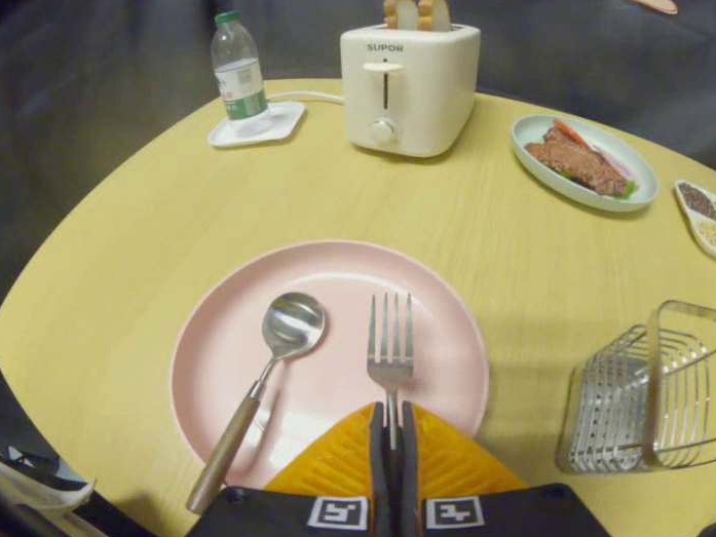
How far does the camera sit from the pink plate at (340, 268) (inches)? The depth is 10.5 inches.
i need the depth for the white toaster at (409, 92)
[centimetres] That's 28.7 centimetres.
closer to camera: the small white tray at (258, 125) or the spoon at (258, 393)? Going with the spoon.
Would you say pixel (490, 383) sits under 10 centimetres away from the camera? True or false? False
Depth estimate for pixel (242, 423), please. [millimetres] Close to 176 millimetres.
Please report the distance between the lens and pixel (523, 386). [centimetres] It's about 20.5 centimetres away.
